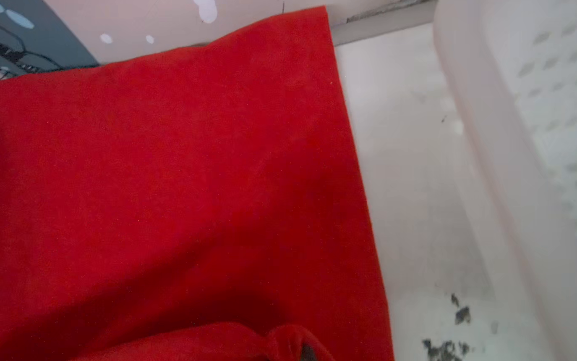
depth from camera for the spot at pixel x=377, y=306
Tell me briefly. The depth of the spot at pixel x=377, y=306 is 15.3 cm.
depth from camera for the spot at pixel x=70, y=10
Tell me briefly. The depth of the spot at pixel x=70, y=10 is 23.0 cm.
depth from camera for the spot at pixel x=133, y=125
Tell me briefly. The depth of the spot at pixel x=133, y=125 is 21.6 cm.
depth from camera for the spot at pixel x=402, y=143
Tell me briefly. The depth of the spot at pixel x=402, y=143 is 18.8 cm.
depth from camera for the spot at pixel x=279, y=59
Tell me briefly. The depth of the spot at pixel x=279, y=59 is 21.6 cm.
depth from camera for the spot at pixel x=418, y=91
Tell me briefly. The depth of the spot at pixel x=418, y=91 is 19.9 cm.
